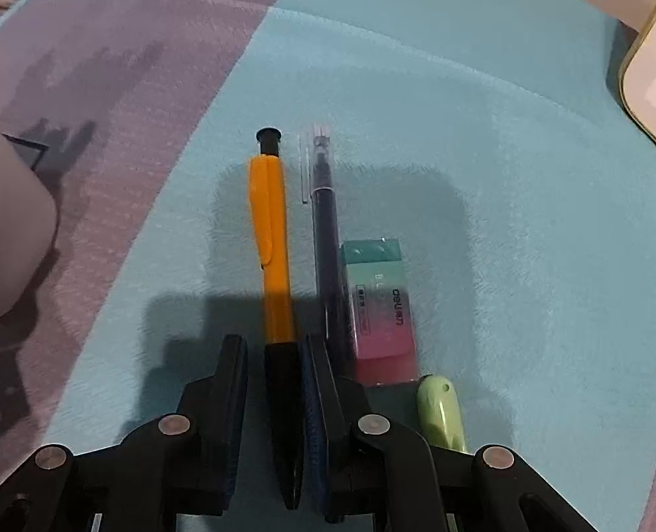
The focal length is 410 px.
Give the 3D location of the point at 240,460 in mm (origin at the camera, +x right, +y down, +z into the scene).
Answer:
(-26, 62, 116)

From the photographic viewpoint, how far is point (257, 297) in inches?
5.26

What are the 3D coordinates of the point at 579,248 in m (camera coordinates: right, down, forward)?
(0.113, -0.006, 0.157)

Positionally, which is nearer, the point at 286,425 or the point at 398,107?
the point at 286,425

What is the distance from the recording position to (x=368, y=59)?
174mm

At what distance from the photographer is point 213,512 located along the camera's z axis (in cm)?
6.8

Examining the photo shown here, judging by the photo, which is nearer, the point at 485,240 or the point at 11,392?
the point at 11,392

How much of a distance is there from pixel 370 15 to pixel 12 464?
26.0 cm

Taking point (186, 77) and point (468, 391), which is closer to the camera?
point (468, 391)

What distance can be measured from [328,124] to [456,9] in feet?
0.42

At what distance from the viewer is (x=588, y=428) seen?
0.13 metres

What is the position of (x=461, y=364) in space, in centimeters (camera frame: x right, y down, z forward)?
(4.7, 3.4, 13.5)

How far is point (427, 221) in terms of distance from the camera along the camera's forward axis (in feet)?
0.49

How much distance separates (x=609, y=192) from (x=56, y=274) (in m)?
0.25

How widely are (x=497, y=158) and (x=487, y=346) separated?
0.269ft

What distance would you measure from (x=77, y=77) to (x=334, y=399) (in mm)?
181

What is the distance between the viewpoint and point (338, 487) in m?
0.07

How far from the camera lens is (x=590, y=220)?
16.3 cm

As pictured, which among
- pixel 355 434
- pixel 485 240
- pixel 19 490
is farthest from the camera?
pixel 485 240

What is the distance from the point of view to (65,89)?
0.491 ft

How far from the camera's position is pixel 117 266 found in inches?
5.10

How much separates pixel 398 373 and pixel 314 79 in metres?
0.13

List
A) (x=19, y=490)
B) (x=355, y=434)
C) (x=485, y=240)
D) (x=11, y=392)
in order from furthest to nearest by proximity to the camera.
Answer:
1. (x=485, y=240)
2. (x=11, y=392)
3. (x=355, y=434)
4. (x=19, y=490)
